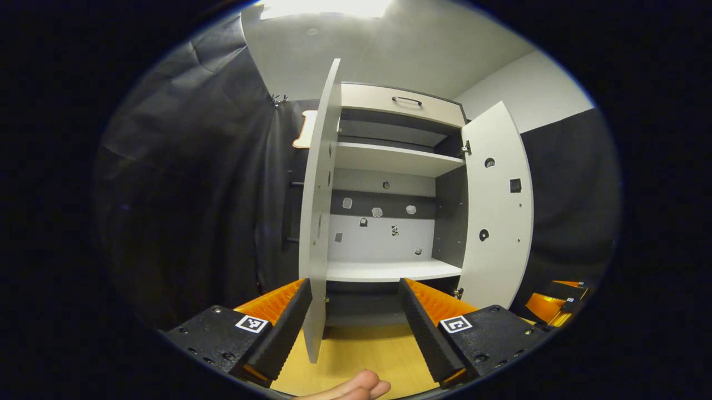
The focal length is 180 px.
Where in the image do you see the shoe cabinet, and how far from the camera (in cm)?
(389, 161), 60.1 cm

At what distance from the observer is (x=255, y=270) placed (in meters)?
0.794

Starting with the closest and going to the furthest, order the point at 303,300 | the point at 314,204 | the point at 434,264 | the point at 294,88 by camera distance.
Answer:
the point at 303,300 → the point at 314,204 → the point at 434,264 → the point at 294,88

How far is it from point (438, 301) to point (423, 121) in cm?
57.8

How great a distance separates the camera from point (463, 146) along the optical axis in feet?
1.694

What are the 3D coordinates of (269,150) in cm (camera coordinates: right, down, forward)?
(-45.1, -31.4, 82.1)

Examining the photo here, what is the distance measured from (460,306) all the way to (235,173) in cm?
101.3

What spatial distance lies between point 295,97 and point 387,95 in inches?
33.29

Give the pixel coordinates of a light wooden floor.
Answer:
(362, 356)

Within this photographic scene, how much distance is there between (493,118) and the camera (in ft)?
1.151

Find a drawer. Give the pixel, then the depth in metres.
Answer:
(401, 105), 0.460 metres

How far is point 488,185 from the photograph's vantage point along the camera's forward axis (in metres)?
0.408

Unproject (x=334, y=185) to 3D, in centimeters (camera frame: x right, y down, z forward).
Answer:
(-8.8, -8.5, 74.7)

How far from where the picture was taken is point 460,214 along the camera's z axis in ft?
1.808

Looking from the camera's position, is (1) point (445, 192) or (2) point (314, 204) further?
(1) point (445, 192)

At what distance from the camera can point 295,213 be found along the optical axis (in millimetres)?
819

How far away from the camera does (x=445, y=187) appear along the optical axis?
0.671m

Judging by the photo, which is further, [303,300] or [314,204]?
[314,204]

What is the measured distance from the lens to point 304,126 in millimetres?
816

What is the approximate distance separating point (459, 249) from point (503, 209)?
0.251 m
